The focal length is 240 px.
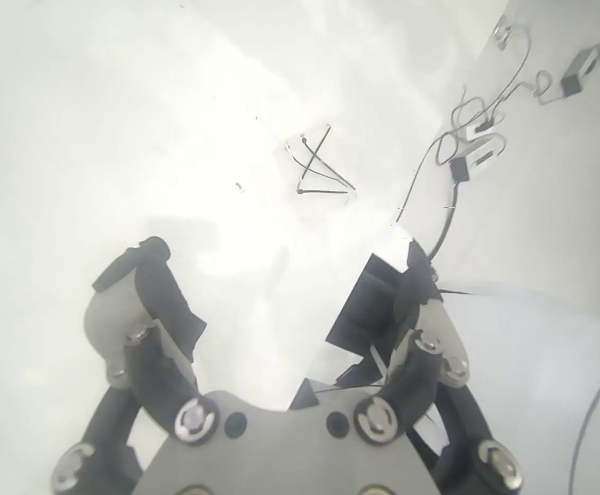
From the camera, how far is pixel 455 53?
366 mm

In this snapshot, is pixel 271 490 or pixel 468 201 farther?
pixel 468 201

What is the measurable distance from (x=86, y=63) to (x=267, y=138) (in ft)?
0.555

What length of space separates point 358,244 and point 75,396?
371mm

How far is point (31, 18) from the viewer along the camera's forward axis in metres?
0.193

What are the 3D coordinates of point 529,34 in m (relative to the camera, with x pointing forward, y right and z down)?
(1.412, 1.279, -1.180)

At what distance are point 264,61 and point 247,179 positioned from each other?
0.418ft

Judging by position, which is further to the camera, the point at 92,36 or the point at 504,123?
the point at 504,123

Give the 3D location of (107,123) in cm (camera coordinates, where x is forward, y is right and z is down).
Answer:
(22.0, -18.0, -11.5)

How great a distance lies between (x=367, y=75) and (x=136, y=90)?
0.884 feet

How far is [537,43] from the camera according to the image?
1443mm

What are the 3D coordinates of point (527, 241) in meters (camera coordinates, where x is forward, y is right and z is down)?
(1.627, 1.506, -0.033)

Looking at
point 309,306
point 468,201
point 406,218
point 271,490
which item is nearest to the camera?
point 271,490

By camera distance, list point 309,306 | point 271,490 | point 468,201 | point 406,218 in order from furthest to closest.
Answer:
point 468,201
point 406,218
point 309,306
point 271,490

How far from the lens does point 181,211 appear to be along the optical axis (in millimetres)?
254

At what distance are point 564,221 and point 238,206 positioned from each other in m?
2.428

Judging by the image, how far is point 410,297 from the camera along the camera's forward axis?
106mm

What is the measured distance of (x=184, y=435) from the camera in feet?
0.171

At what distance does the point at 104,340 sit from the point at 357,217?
1.018 feet

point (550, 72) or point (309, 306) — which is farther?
point (550, 72)

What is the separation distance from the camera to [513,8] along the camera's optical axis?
1.346 meters

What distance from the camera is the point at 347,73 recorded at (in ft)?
1.007

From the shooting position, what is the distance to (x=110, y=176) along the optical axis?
22.6 centimetres
